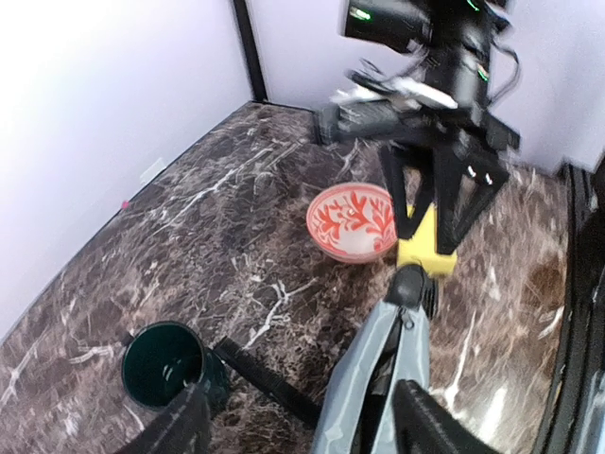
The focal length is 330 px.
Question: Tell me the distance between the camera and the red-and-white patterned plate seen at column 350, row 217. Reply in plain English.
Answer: The camera is 0.42 m from the red-and-white patterned plate seen at column 350, row 217.

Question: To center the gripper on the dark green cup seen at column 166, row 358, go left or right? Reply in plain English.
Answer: Left, I think.

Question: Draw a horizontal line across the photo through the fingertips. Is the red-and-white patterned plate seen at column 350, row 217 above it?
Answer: Yes.

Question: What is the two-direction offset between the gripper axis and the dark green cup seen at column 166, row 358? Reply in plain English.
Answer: The sideways and vertical offset from the gripper's axis to the dark green cup seen at column 166, row 358 is 0.14 m left and 0.17 m down.

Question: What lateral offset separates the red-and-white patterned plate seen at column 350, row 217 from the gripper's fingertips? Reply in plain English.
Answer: 0.07 m right, roughly.

